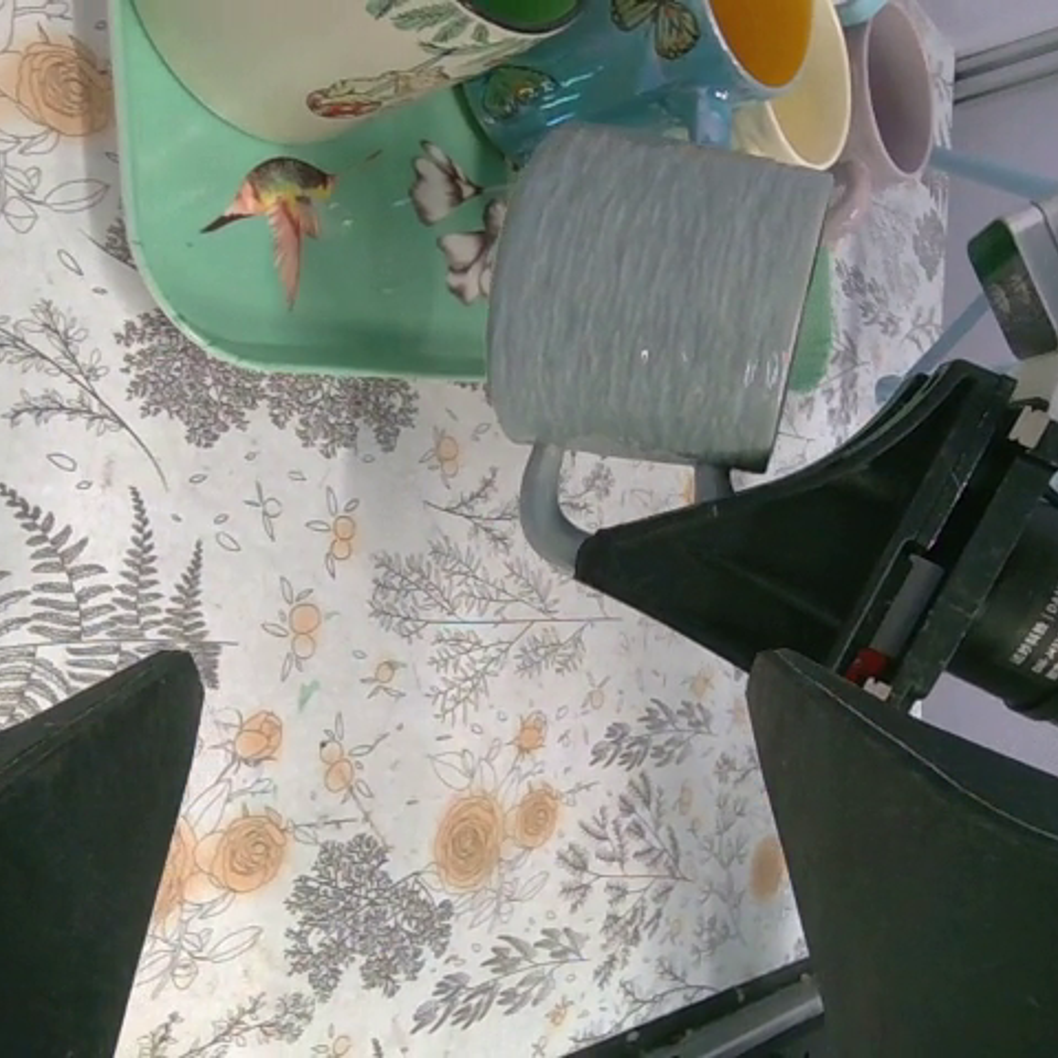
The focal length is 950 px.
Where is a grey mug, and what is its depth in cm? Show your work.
Location: (649, 298)
Endpoints: (491, 324), (785, 392)
Span in pixels = sqrt((785 - 491)^2 + (392 - 324)^2) = 302 px
Actual span ≈ 8.1 cm
Depth = focal length * actual span / span in pixels = 950 * 8.1 / 302 = 25.5 cm
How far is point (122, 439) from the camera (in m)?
0.292
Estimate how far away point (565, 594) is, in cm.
44.2
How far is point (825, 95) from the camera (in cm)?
45.0
